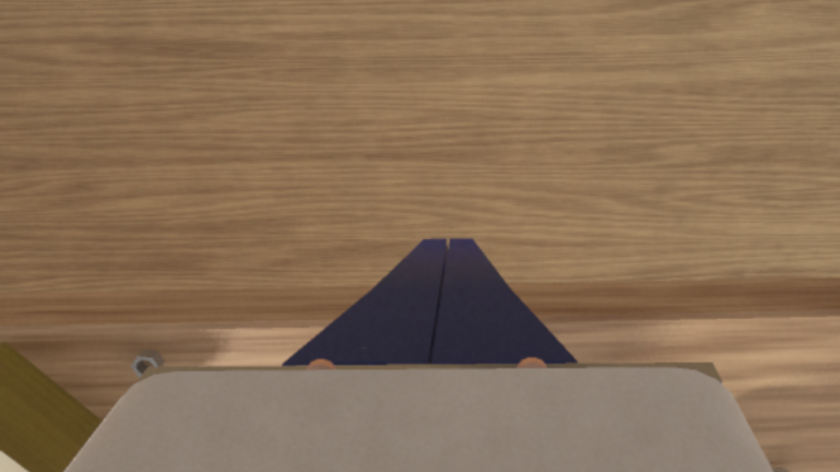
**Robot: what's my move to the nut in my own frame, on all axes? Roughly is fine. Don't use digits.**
Left twelve centimetres; down eight centimetres; forward six centimetres

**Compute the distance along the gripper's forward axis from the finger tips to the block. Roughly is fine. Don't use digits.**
Four centimetres

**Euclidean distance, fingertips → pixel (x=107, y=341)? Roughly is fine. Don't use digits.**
Seventeen centimetres

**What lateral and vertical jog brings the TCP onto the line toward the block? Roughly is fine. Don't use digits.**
Left sixteen centimetres; down ten centimetres

